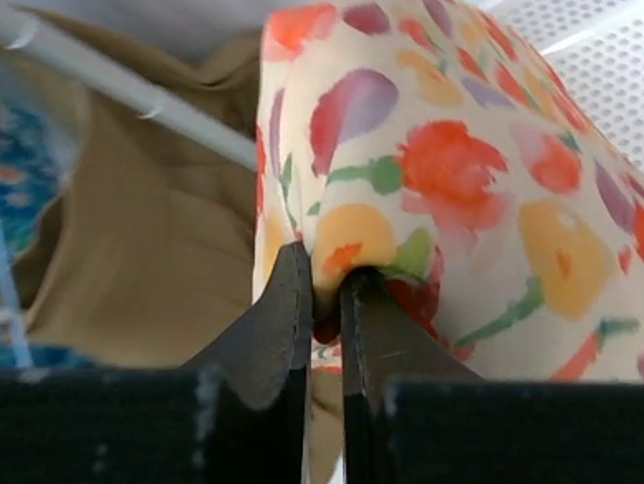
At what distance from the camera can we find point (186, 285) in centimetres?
48.6

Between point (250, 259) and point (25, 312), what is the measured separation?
22.2 cm

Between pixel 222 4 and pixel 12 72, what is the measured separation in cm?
22.0

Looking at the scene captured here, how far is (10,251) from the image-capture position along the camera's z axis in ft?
1.50

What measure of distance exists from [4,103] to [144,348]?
33.0cm

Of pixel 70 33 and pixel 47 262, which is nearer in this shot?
pixel 47 262

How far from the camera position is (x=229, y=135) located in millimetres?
528

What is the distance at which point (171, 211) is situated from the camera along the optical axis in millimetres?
508

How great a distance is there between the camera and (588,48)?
22.18 inches

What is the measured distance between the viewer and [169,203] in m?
0.51

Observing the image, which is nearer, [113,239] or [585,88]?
[113,239]

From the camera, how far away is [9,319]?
0.39 m

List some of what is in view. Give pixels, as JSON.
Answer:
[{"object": "skirt", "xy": [490, 181]}]

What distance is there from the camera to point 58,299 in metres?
0.38

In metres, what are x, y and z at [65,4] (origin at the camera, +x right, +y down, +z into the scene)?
(-0.247, -0.228, 0.593)

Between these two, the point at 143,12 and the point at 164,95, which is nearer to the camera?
the point at 164,95

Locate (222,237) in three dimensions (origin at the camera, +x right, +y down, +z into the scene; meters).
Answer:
(-0.087, -0.004, 0.557)
